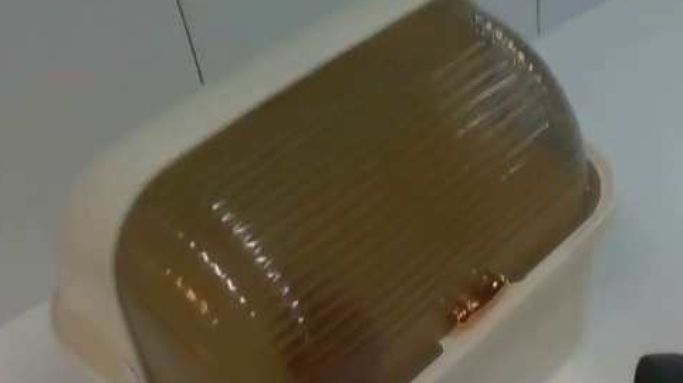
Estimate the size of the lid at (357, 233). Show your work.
Real size ≈ 30.1 cm
Endpoints: (147, 374), (564, 96)
Size in the image = √((564 - 147)² + (374 - 96)²) = 501 px
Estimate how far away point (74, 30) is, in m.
0.66
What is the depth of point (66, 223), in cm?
46.3
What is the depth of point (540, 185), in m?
0.53
